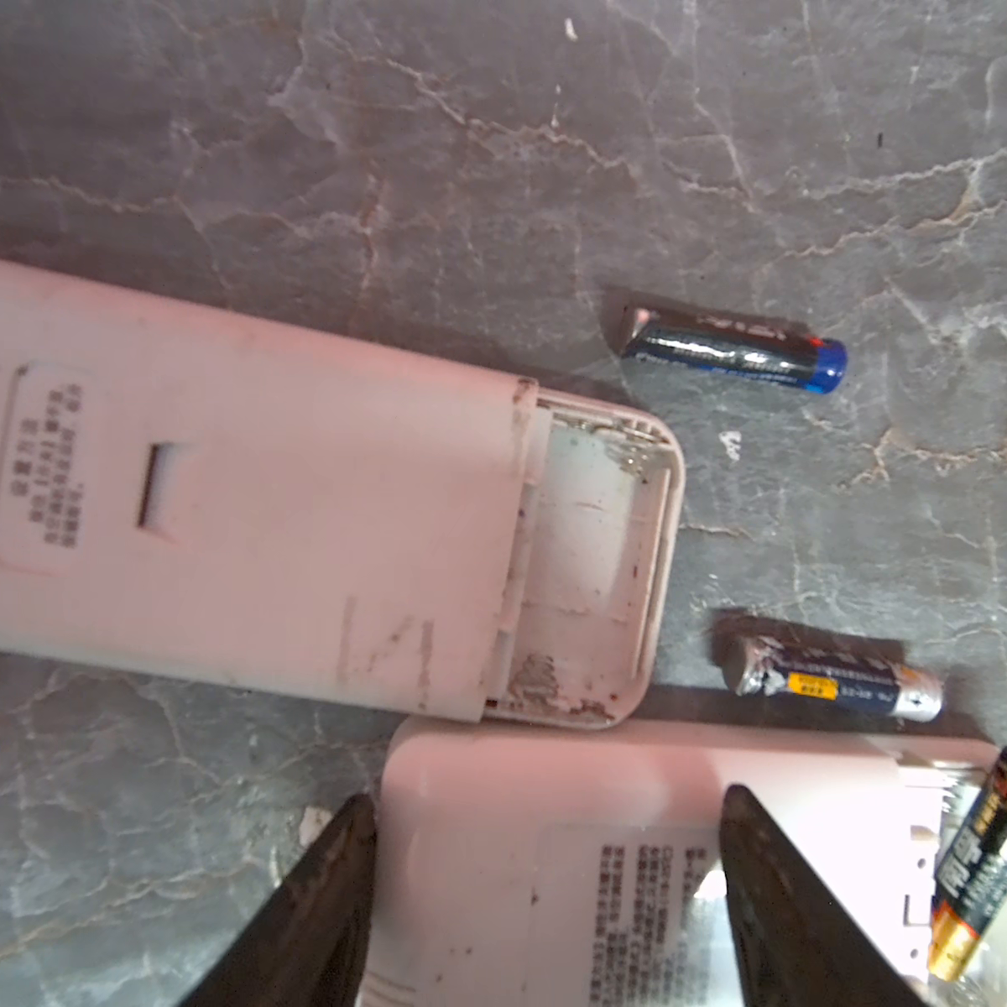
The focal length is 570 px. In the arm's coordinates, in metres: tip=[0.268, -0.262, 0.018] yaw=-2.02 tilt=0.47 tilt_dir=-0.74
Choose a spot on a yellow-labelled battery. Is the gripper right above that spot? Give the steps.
Yellow-labelled battery: at (831, 686)
Where the gripper would land: (543, 827)
Error right in the image ≈ 0.056 m
Error up in the image ≈ 0.017 m
Image right, in the arm's axes = (cos(yaw), sin(yaw)) = (cos(-2.02), sin(-2.02)) = (-0.434, -0.901)
Image up, in the arm's axes = (-sin(yaw), cos(yaw)) = (0.901, -0.434)
Move = error right × image right + error up × image up = 0.056 × (-0.434, -0.901) + 0.017 × (0.901, -0.434) = (-0.009, -0.058) m
Goal = tip + move = (0.268, -0.262) + (-0.009, -0.058) = (0.259, -0.320) m
Length of the move = √((-0.009)² + (-0.058)²) = 0.059 m
Lined up (within 0.02 m)? 0.059 ≥ 0.02, so no
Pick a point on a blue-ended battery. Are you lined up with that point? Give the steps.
Blue-ended battery: at (733, 353)
Where the gripper would land: (543, 827)
Error right in the image ≈ 0.037 m
Error up in the image ≈ 0.076 m
Image right, in the arm's axes = (cos(yaw), sin(yaw)) = (cos(-2.02), sin(-2.02)) = (-0.434, -0.901)
Image up, in the arm's axes = (-sin(yaw), cos(yaw)) = (0.901, -0.434)
Move = error right × image right + error up × image up = 0.037 × (-0.434, -0.901) + 0.076 × (0.901, -0.434) = (0.052, -0.066) m
Goal = tip + move = (0.268, -0.262) + (0.052, -0.066) = (0.320, -0.328) m
Length of the move = √(0.052² + (-0.066)²) = 0.084 m
Lined up (within 0.02 m)? 0.084 ≥ 0.02, so no
